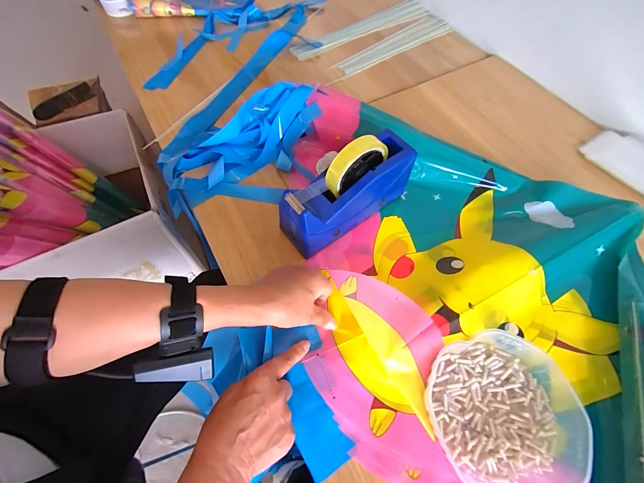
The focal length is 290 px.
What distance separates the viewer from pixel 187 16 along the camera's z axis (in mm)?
762

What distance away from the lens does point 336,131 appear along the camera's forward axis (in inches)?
19.04

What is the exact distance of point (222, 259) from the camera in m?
0.418

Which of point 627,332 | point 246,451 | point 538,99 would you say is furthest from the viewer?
point 538,99

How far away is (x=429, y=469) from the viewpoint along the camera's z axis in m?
0.309

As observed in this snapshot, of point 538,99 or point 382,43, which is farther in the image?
point 382,43

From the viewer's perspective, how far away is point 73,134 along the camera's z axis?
0.705m

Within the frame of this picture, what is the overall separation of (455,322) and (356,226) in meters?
0.189

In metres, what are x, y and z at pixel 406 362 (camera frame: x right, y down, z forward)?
(0.101, 0.145, 0.348)

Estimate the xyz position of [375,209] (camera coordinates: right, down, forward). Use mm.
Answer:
(83, -50, 453)

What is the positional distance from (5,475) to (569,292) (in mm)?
634

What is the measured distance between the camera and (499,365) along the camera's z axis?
34.6cm

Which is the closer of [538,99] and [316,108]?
[316,108]

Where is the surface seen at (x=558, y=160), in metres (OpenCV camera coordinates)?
(0.449, -0.153, 0.551)

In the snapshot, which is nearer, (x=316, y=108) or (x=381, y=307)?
(x=381, y=307)

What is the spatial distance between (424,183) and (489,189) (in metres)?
0.103

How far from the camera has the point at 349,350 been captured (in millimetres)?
357

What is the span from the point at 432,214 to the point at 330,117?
0.230m

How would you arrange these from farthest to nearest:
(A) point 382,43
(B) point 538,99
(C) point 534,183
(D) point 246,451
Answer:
(A) point 382,43 → (B) point 538,99 → (C) point 534,183 → (D) point 246,451

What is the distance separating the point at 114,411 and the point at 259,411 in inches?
8.43

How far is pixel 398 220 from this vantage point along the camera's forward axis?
463mm

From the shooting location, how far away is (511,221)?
1.484ft

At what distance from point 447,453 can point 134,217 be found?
2.044ft
